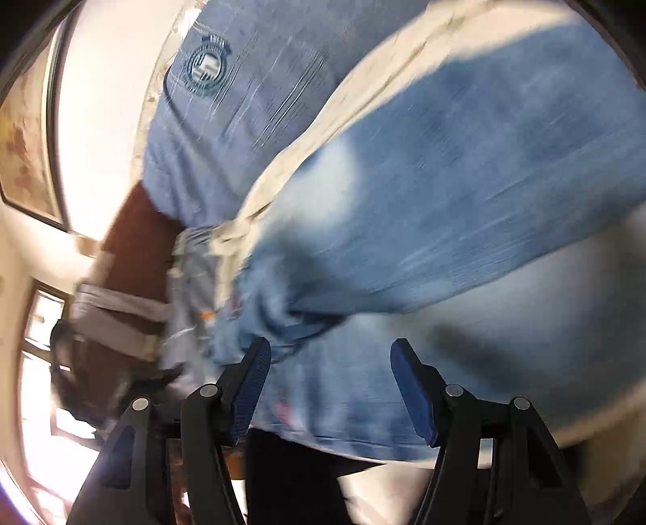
The spot at pixel (285,444) — depth? Report lengths in inches. No need to be exact. Return JSON.
Answer:
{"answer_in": 13}
What's the range from the camera to the spot at pixel (294,162)? Report lengths in inches. No need to be exact. Return JSON.
Answer:
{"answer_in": 18}
the camera and the spot at pixel (224,172) more than 43 in apart? Return JSON.
Answer:
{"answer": false}
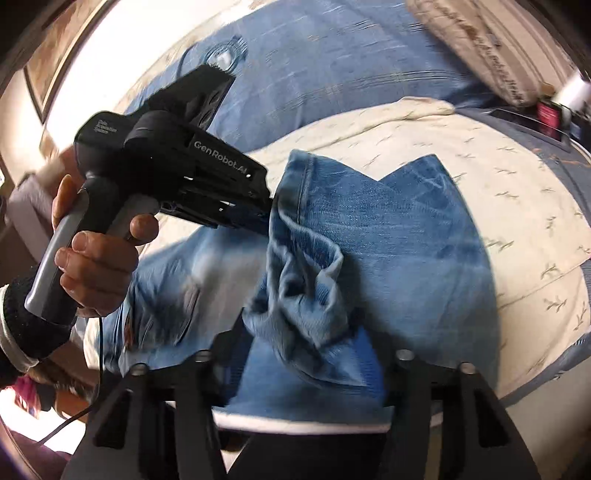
The spot at pixel (336,314) — depth? Report lengths in inches. No need to be exact. Return JSON.
Answer:
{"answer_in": 4}
What's the range from the camera to the spot at pixel (455,273)? Report lengths in inches. No need to be exact. Return JSON.
Answer:
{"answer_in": 5}
the camera and the spot at pixel (117,229) more than 9 in apart? Return JSON.
Answer:
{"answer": false}
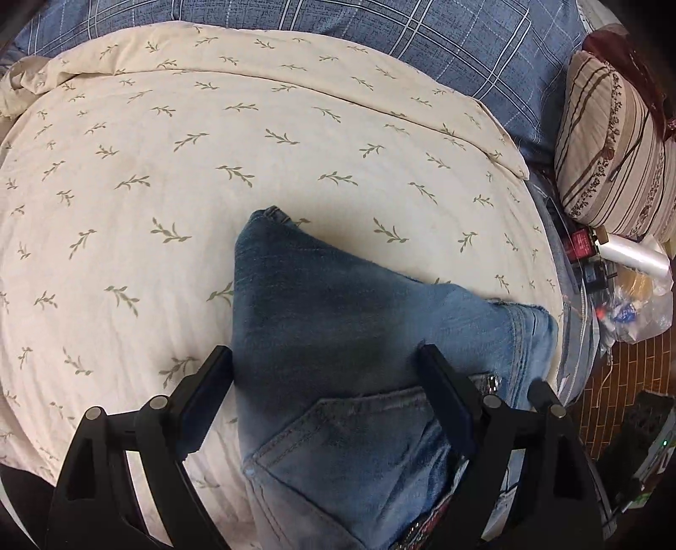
The spot at pixel (226,442) — depth? Report lengths in inches. No need to be exact. Return JSON.
Answer:
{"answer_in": 5}
What's the range from the camera to the spot at pixel (492,370)? Report lengths in inches. No need to be exact. Return JSON.
Answer:
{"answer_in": 5}
the camera and the spot at pixel (306,449) more than 5 in apart? Return JSON.
Answer:
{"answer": false}
